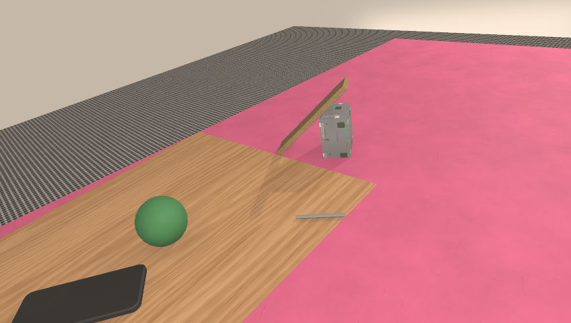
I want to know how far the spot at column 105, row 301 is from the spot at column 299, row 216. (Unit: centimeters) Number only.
25.1
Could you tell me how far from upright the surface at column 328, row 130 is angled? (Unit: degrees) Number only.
0
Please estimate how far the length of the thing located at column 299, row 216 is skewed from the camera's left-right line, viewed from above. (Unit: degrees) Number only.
7
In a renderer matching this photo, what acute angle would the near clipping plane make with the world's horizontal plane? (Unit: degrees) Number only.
60
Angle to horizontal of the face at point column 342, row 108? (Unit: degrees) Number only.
0
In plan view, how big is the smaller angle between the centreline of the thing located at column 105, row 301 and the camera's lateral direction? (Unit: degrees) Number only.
12
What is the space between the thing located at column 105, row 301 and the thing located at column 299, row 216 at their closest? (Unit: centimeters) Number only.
19.9
